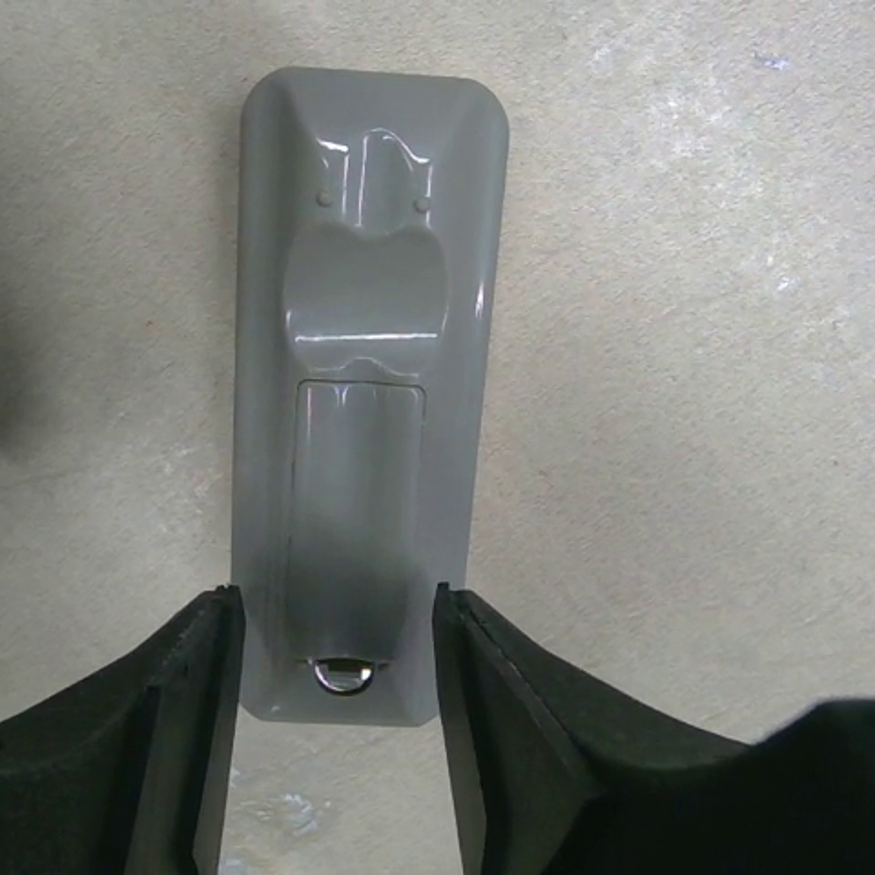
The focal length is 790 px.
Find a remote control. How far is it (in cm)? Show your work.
Position in the image: (365, 330)
Edges: (343, 724), (377, 74)
Size in the image = sqrt((377 - 343)**2 + (724 - 74)**2) = 651 px
Physical size ~ 12.8 cm
Distance = focal length * physical size / size in the image = 790 * 12.8 / 651 = 15.5 cm
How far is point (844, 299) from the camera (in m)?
0.166
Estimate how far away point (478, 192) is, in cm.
14.4
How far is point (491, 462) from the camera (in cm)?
17.4
